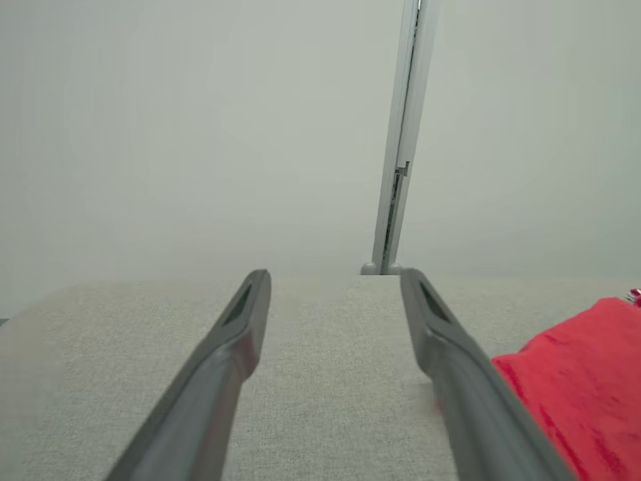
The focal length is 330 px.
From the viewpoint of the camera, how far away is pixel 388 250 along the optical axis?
835 mm

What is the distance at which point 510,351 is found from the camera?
31.3 centimetres

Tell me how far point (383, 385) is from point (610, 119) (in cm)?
93.7

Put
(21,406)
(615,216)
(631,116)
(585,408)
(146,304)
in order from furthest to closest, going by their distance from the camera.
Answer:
1. (615,216)
2. (631,116)
3. (146,304)
4. (21,406)
5. (585,408)

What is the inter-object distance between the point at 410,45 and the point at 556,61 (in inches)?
13.72

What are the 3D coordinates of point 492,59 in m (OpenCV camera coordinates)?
(0.375, -0.395, 0.695)

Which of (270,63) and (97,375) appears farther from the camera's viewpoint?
(270,63)

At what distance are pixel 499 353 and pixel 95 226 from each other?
81.0cm

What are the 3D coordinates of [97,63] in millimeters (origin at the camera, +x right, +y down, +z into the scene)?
(-414, -329, 630)

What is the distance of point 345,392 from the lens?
10.43 inches

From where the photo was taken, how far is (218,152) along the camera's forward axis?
2.335 feet

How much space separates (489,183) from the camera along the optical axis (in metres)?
0.79

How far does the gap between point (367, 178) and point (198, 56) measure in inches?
16.43

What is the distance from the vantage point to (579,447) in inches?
7.95

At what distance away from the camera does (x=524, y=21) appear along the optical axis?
672 mm

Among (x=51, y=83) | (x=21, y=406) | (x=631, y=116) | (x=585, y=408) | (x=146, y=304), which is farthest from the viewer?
(x=631, y=116)

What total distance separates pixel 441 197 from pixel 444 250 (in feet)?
0.47

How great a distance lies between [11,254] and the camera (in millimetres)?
743

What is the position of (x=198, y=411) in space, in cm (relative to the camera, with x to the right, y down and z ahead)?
(-2.3, 3.2, 6.1)

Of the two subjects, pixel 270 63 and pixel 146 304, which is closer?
pixel 146 304

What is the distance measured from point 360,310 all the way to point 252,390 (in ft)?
0.54

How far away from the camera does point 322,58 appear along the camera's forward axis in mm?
669

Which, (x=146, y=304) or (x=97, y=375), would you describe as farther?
(x=146, y=304)
